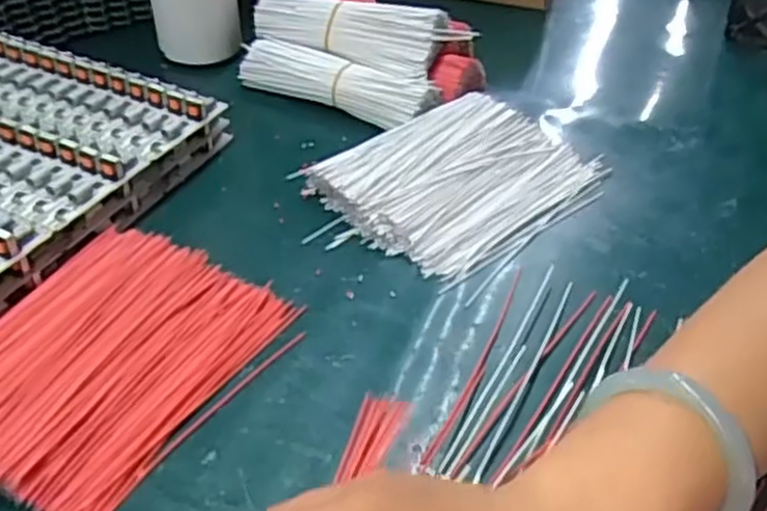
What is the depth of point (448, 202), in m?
0.462
